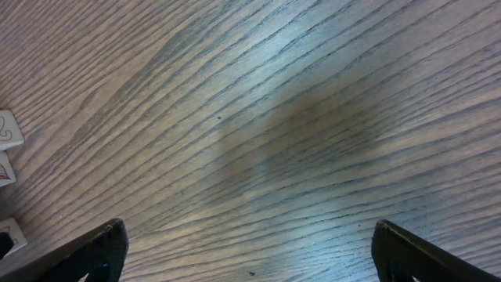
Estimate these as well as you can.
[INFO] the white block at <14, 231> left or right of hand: left
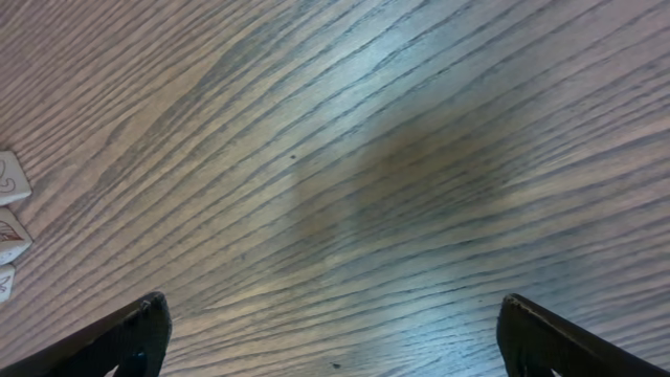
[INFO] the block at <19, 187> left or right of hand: left
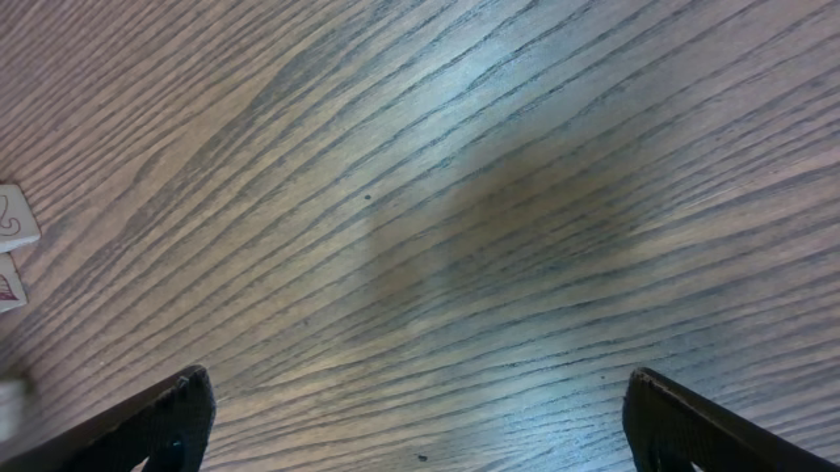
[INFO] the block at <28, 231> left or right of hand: left
